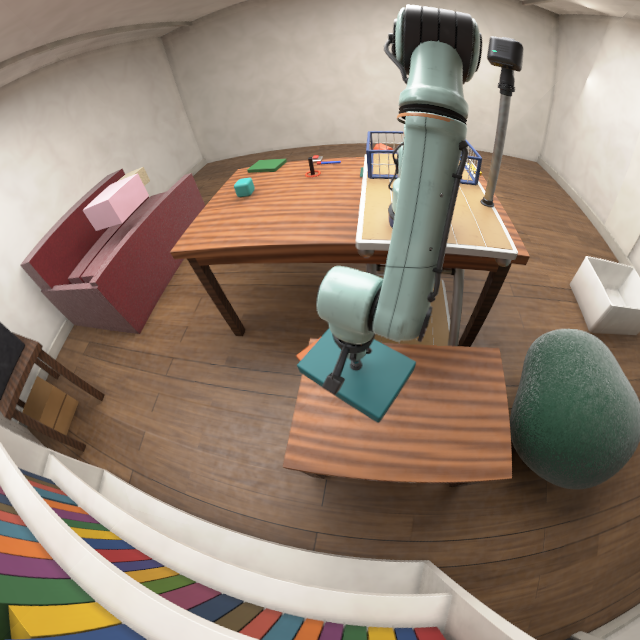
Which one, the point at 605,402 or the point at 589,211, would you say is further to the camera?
the point at 589,211

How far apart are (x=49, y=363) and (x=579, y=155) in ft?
19.090

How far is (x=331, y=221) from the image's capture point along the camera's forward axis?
1123 mm

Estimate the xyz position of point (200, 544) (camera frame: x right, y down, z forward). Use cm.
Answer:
(-60.7, 114.0, 100.0)

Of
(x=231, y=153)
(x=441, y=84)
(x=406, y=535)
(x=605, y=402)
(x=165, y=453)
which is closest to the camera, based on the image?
(x=441, y=84)

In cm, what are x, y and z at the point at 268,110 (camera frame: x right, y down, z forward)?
(-81.1, -330.1, 348.1)

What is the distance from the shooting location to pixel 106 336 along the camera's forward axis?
2.038 metres

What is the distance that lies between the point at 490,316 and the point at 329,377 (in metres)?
1.663

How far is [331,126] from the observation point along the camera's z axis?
3.612m

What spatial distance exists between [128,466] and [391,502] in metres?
1.587

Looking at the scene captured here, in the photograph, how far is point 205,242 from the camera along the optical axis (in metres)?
1.184

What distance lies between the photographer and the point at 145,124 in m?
2.768

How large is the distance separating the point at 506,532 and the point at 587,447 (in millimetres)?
604

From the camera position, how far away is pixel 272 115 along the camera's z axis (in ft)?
11.647

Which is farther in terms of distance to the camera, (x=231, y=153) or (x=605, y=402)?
(x=231, y=153)

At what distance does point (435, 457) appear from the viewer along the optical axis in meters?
0.752

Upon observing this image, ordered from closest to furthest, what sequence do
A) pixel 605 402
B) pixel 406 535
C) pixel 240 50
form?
pixel 605 402 < pixel 406 535 < pixel 240 50

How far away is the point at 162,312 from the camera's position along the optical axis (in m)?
2.085

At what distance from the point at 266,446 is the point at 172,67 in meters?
5.445

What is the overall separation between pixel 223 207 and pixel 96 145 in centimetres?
274.1

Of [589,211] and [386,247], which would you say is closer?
[386,247]

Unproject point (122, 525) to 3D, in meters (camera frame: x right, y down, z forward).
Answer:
(-0.785, 0.817, 0.693)

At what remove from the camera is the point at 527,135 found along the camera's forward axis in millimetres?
2847
